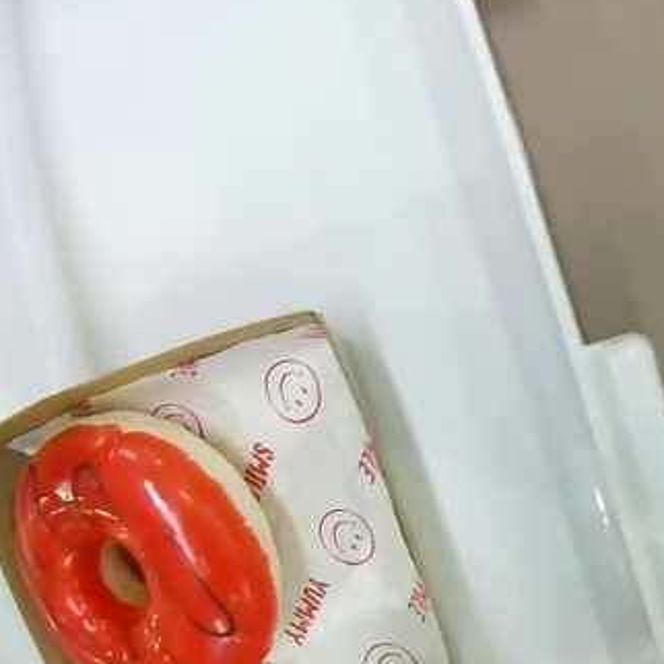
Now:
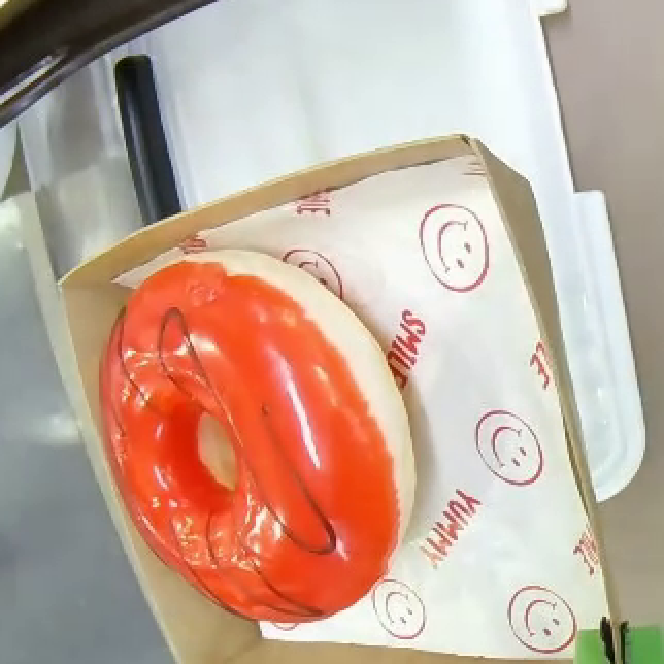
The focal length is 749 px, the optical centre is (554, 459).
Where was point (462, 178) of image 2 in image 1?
moved
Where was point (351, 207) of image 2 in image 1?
moved
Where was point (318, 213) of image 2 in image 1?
moved
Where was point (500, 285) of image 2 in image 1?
moved
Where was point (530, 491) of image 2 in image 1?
moved
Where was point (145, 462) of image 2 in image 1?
moved
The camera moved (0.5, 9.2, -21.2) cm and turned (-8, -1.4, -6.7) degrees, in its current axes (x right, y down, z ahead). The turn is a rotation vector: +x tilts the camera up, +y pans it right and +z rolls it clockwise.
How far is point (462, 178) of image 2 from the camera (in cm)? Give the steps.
In image 1: it moved, so can't triangulate
Depth by eye: about 13.9 cm
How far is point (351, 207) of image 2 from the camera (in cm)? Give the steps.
In image 1: it moved, so can't triangulate
Depth by eye: about 14.8 cm
